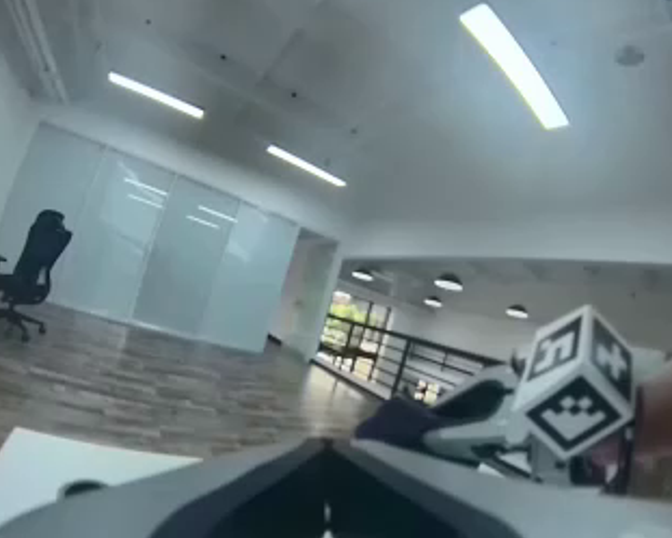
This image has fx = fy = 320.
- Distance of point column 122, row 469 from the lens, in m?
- 0.30 metres
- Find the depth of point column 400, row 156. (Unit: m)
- 4.50 metres
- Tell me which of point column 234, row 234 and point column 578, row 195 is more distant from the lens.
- Point column 234, row 234
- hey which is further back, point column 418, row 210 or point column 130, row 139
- Point column 418, row 210
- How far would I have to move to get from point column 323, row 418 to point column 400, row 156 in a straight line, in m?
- 3.56 metres
